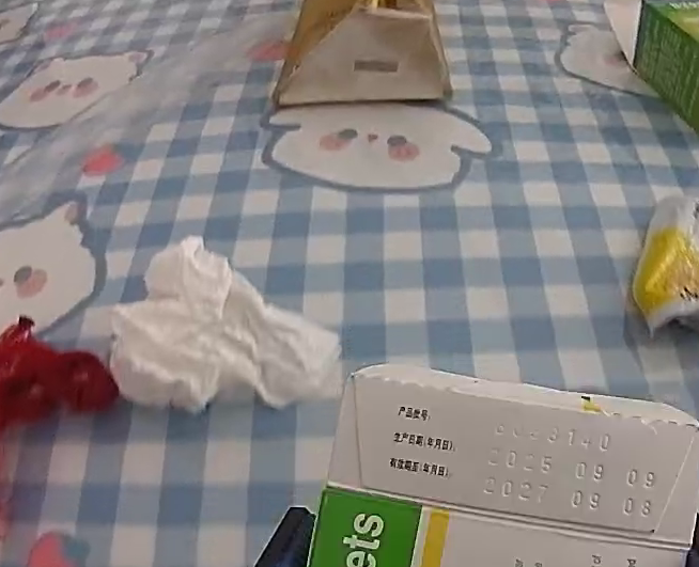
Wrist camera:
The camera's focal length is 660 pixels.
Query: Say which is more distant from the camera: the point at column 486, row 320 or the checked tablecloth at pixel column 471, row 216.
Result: The more distant is the checked tablecloth at pixel column 471, row 216.
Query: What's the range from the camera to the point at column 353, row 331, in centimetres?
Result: 23.0 centimetres, roughly.
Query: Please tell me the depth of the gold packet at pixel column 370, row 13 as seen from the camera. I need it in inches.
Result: I'd say 10.7 inches.
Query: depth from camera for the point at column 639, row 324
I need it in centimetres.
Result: 22.2 centimetres or so.
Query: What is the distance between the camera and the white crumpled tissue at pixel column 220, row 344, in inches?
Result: The depth is 7.9 inches.
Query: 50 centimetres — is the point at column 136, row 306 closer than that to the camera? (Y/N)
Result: Y
